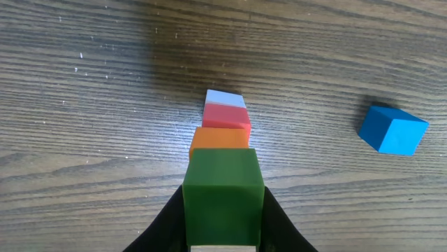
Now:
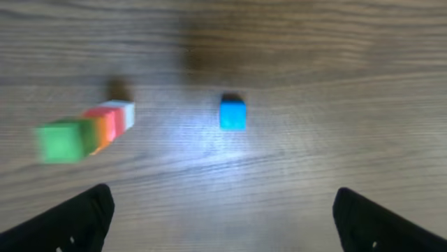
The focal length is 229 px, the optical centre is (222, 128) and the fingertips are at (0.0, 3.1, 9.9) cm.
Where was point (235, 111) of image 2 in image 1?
[411, 128]
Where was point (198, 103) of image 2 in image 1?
[330, 105]
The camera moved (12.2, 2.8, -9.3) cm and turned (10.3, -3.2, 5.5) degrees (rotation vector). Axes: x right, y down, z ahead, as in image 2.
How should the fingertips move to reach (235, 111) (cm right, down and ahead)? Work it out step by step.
In image 1: (411, 128)
Lens distortion: small
Corrected for the turn = (411, 128) rotated by (-10.3, 3.2, -5.5) degrees = (437, 151)
Parallax in x = 437 − 235 = 202 px
Pixels from centre = 437 − 222 = 215 px
Depth = (focal length × move right − pixels from centre × move ahead) ÷ parallax = (229 × 12.2 − 215 × (-9.3)) ÷ 202 = (2793.8 − (-1999.5)) ÷ 202 = 4793.3 ÷ 202 = 23.7 cm
Right of the camera = (x − centre x) × depth ÷ focal length = (235 − 222) × 23.7 ÷ 229 = 1.3 cm
Down from the camera = (y − centre y) × depth ÷ focal length = (111 − 128) × 23.7 ÷ 229 = -1.8 cm
Offset = (right, down, depth) − fingertips = (1.3, -1.8, 23.7) − (0.0, 3.1, 9.9) = (1.3, -4.9, 13.8) cm
Between the fingers? no
